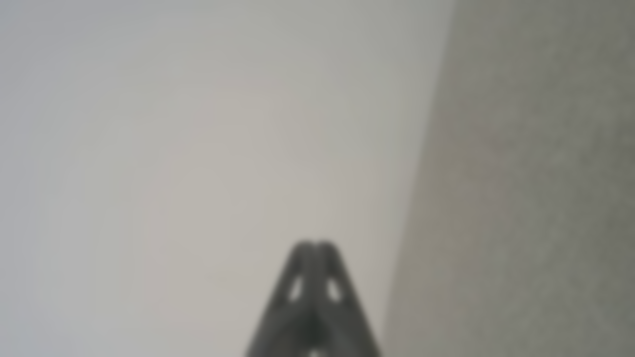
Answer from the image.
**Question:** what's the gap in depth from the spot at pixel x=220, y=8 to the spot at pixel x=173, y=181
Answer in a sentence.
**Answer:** Behind the spot at pixel x=220, y=8, at a greater camera distance, sits the spot at pixel x=173, y=181, by 8.6 cm.

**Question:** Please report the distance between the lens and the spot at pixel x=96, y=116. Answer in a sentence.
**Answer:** In this image, the depth of the spot at pixel x=96, y=116 is roughly 51.1 cm.

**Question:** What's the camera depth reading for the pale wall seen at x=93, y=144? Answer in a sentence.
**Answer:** The depth at the pale wall seen at x=93, y=144 is 52.5 cm.

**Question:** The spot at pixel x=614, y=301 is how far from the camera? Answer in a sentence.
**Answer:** The distance from the camera to the spot at pixel x=614, y=301 is 14.2 cm.

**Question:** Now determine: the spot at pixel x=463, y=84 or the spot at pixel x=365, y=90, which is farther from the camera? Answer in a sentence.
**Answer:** Ranking the spot at pixel x=463, y=84 and the spot at pixel x=365, y=90 by depth, the farther comes out as the spot at pixel x=365, y=90.

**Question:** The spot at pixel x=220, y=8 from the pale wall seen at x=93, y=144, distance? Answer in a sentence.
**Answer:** The estimated distance from the pale wall seen at x=93, y=144 to the spot at pixel x=220, y=8 is 26.5 cm.

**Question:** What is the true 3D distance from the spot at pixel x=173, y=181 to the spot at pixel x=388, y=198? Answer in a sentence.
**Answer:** The distance from the spot at pixel x=173, y=181 to the spot at pixel x=388, y=198 is 34.1 cm.

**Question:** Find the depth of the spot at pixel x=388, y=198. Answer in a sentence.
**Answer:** Looking through the camera, the spot at pixel x=388, y=198 is about 60.4 cm away.

